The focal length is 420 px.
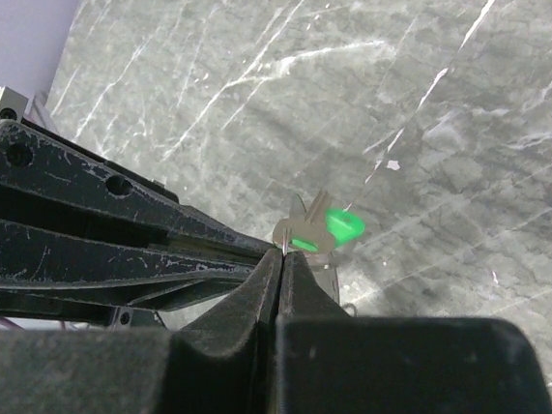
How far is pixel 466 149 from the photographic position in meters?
0.22

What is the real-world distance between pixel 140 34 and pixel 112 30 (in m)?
0.07

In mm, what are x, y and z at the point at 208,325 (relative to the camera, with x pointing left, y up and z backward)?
(13, -23, -82)

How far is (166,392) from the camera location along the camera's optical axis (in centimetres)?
3.4

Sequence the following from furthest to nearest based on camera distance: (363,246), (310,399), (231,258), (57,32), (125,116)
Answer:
1. (57,32)
2. (125,116)
3. (363,246)
4. (231,258)
5. (310,399)

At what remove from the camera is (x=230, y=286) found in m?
0.18

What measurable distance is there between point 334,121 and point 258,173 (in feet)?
0.25

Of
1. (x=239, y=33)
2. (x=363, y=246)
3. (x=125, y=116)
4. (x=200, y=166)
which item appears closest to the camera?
(x=363, y=246)

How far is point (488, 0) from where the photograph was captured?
218 millimetres

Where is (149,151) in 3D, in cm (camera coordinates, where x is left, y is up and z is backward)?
(12.8, 5.7, -43.6)

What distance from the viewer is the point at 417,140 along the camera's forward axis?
0.24 meters

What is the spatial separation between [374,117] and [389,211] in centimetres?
6.0

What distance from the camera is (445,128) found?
23.2 cm

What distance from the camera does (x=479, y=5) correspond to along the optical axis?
0.22m

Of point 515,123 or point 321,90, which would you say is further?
point 321,90

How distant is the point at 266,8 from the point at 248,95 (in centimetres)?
6.9

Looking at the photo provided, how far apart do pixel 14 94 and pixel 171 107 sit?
260 mm

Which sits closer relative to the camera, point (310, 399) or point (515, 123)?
point (310, 399)

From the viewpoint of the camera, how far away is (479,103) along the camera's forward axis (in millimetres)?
219

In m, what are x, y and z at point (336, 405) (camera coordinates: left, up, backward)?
(-0.004, -0.014, -0.030)

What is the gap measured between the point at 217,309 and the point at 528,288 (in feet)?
0.57

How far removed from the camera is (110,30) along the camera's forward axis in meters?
0.51

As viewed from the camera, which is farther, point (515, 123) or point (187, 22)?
point (187, 22)
